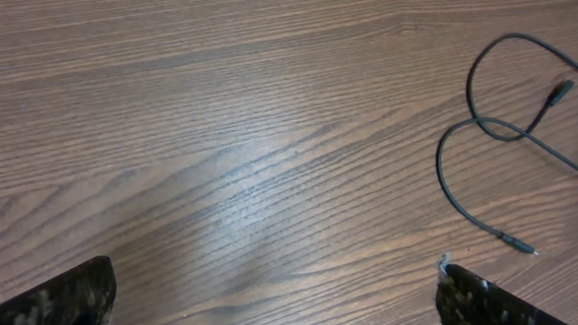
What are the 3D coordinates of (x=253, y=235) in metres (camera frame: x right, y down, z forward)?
(-0.031, 0.062, 0.283)

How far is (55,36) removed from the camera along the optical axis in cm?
27.2

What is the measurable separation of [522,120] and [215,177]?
347 mm

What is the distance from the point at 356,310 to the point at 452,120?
0.718ft

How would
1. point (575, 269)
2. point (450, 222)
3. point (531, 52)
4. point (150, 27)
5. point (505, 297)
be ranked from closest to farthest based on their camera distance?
point (505, 297) < point (150, 27) < point (450, 222) < point (575, 269) < point (531, 52)

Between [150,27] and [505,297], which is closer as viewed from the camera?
[505,297]

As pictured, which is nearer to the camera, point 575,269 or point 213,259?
point 213,259

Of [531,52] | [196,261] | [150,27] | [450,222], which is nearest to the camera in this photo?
[196,261]

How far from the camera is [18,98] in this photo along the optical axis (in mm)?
257

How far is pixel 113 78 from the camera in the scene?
277mm

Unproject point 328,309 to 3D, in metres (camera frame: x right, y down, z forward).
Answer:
(0.034, 0.128, 0.288)

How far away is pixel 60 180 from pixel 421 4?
0.399 m

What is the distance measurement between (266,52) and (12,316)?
0.290 metres

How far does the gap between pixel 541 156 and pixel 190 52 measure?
0.394 m

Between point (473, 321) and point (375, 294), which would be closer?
point (473, 321)

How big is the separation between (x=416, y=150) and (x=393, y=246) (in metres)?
0.099

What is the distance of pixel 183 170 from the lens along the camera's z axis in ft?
0.913

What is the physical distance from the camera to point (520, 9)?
408 millimetres

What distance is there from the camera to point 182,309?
0.851 ft

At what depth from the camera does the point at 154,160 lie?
274 millimetres

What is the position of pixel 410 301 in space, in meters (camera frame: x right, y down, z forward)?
(0.113, 0.129, 0.307)

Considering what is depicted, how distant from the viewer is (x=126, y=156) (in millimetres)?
269

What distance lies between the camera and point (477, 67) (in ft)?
1.230
